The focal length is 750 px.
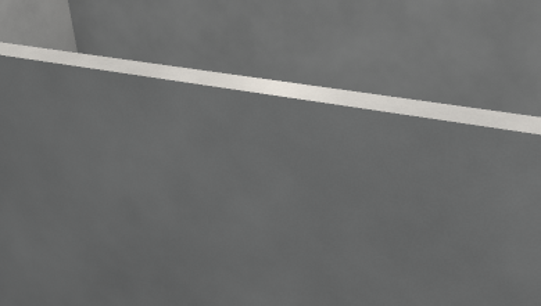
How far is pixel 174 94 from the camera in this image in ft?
0.959

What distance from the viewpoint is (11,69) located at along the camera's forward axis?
0.323 metres

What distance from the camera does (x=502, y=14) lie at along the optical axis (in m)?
0.617

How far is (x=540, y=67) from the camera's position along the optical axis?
626 mm
